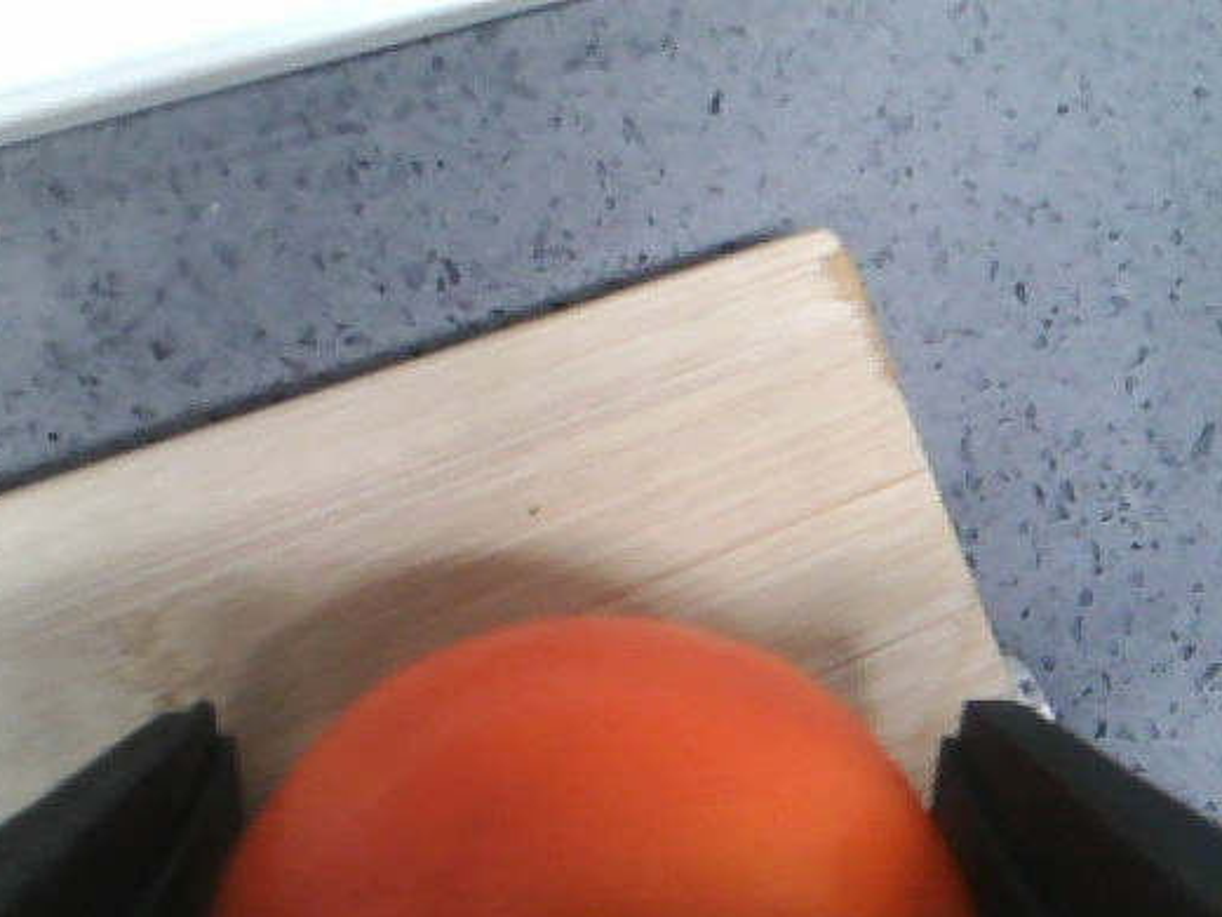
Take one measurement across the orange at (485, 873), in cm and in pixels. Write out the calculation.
Actual size ≈ 6.0 cm
Edge pixels: (231, 873), (957, 873)
Apparent size = 957 − 231 = 726 px
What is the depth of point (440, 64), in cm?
15.6
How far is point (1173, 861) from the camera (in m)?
0.077
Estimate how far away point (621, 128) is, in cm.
16.0
